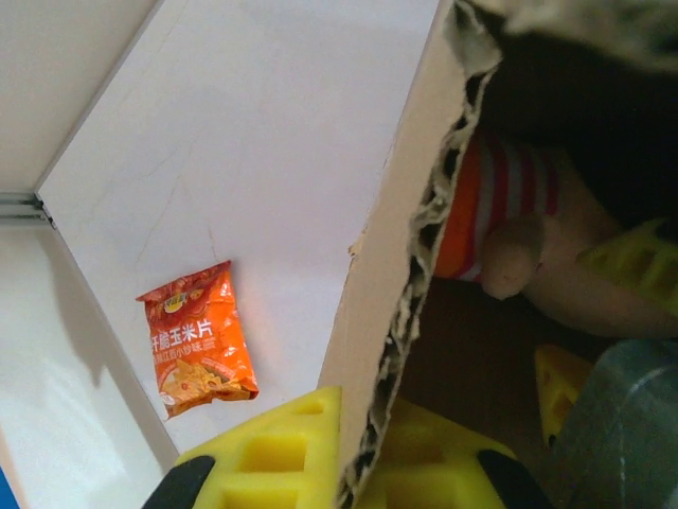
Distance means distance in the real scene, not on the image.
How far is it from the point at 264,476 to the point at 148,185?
47.4cm

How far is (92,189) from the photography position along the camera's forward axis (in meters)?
0.51

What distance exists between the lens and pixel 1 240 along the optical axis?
0.55 m

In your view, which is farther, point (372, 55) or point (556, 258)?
point (372, 55)

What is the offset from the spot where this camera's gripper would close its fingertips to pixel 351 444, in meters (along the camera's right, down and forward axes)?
(0.000, -0.007, -0.033)

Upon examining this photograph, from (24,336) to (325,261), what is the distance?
40.1 centimetres

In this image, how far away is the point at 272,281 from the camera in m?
0.41

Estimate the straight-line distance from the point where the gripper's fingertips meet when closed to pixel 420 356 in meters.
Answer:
0.09

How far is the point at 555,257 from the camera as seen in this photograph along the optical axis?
0.17m

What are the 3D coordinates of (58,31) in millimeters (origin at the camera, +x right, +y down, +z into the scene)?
(-293, -232, 430)

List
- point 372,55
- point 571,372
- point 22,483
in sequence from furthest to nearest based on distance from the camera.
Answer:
point 22,483
point 372,55
point 571,372

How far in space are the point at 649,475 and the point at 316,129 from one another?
35.4 centimetres

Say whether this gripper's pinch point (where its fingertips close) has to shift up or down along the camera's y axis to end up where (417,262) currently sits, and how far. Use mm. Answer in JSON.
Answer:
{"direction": "up", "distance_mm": 34}

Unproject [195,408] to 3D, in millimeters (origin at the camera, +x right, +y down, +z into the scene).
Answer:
(-163, 175, 470)

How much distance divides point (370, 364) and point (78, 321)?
2.045 ft

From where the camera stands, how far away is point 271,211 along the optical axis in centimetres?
40.5

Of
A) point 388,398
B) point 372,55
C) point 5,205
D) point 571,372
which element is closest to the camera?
point 388,398

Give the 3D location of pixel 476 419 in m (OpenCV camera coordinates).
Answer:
(0.054, 0.065, 0.164)

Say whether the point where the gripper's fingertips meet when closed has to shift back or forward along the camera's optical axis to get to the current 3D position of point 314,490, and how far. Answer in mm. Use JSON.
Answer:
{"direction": "back", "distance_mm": 38}

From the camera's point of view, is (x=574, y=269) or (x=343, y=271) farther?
(x=343, y=271)

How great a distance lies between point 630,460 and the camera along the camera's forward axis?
0.214 feet

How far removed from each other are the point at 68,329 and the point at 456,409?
0.56 metres

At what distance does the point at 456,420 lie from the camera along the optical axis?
0.16 m

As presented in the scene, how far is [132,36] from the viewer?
0.48m

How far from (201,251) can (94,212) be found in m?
0.18

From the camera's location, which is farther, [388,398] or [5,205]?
[5,205]

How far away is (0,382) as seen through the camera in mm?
457
